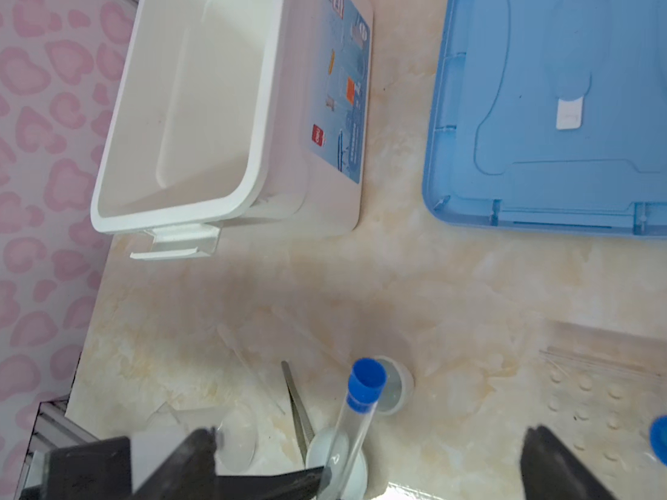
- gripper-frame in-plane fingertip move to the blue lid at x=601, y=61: right by 199 millimeters / up by 44 millimeters
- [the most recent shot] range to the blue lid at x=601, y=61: 339 millimeters
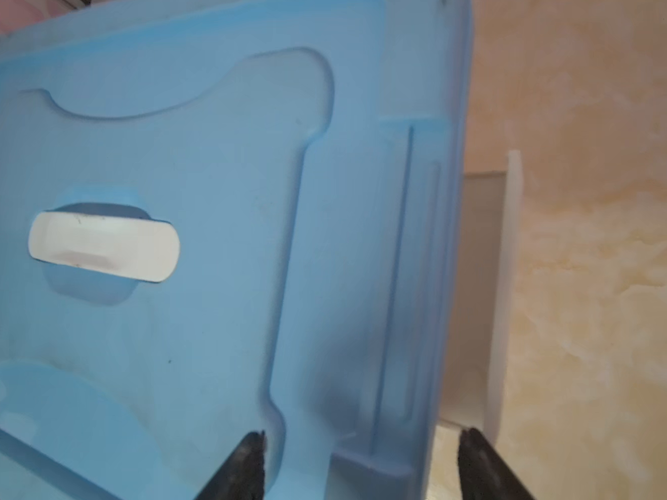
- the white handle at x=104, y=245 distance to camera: 159 millimeters
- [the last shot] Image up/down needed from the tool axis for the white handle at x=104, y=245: up
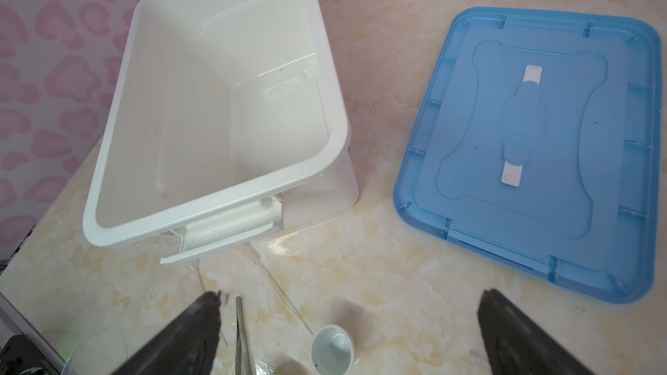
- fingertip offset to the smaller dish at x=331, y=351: left by 15 millimeters / down by 215 millimeters / forward by 102 millimeters
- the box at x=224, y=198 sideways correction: left by 96 millimeters
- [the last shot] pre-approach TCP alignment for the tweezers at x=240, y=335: left by 127 millimeters / down by 238 millimeters
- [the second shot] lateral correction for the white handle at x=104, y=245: left by 118 millimeters
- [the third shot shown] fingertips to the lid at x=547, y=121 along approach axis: 243 millimeters
